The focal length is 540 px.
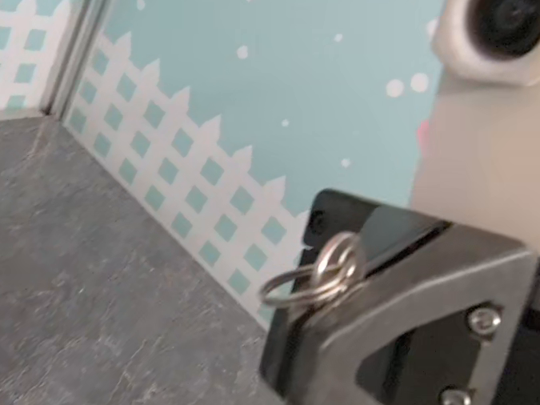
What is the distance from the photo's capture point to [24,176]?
0.67 meters

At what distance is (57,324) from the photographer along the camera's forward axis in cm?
52.9

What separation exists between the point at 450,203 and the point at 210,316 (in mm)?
534

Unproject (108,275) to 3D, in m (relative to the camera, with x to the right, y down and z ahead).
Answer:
(-0.194, 0.083, 0.625)

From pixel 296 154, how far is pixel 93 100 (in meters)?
0.35

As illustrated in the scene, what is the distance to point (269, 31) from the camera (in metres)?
0.70

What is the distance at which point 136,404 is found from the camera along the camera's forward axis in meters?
0.51

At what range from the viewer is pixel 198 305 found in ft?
2.22

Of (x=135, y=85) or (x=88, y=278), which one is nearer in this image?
(x=88, y=278)

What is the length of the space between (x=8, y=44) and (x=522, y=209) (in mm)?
736

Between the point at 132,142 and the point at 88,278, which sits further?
the point at 132,142

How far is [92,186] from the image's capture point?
2.430ft

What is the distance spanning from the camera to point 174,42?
2.490ft

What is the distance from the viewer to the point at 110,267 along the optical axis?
24.97 inches

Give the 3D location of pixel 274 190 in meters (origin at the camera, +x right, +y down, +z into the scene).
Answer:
(0.005, -0.012, 0.729)

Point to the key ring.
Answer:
[316,283]

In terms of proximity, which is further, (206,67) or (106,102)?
(106,102)

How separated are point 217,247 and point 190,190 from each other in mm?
87
